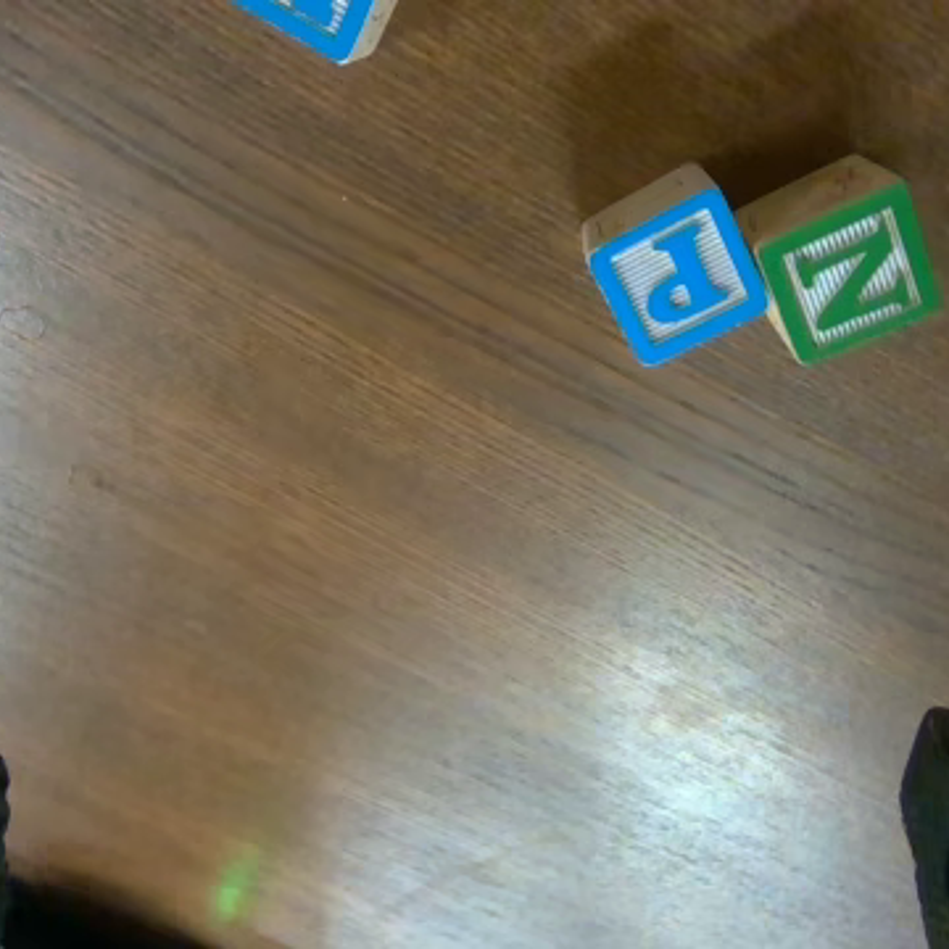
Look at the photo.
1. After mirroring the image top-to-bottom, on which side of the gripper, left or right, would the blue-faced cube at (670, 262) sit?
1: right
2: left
1
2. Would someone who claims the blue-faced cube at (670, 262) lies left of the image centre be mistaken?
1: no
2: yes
2
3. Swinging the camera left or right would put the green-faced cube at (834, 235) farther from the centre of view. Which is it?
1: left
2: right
1
